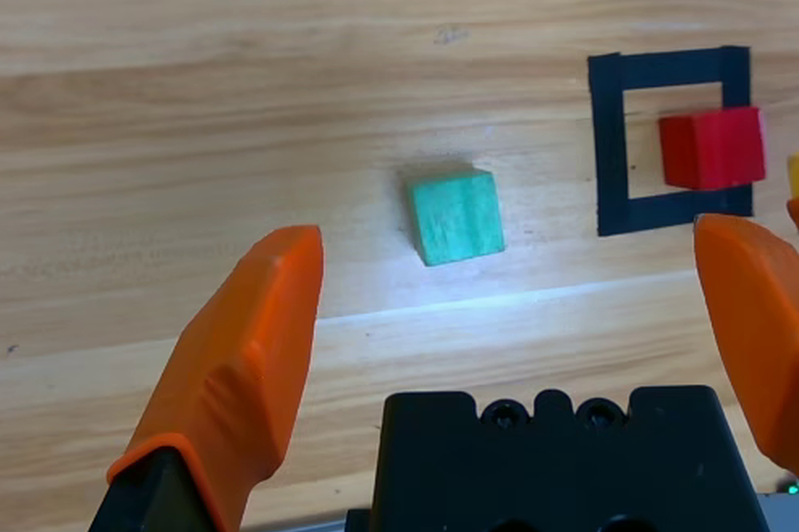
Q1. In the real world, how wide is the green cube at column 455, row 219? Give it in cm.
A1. It's about 4.1 centimeters across.

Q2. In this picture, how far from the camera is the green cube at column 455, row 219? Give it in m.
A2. The green cube at column 455, row 219 sits about 0.312 meters away.

